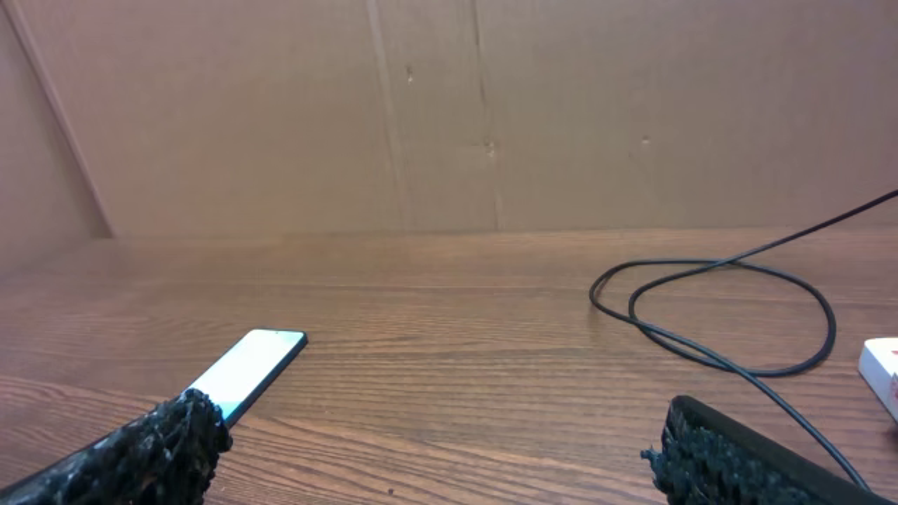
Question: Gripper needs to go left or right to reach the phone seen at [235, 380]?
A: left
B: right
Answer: A

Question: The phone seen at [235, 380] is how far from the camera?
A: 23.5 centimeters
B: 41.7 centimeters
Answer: B

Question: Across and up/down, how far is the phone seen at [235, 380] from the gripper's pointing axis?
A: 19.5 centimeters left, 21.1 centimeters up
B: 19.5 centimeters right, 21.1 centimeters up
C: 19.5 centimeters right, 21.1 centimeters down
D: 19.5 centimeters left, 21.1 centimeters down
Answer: D

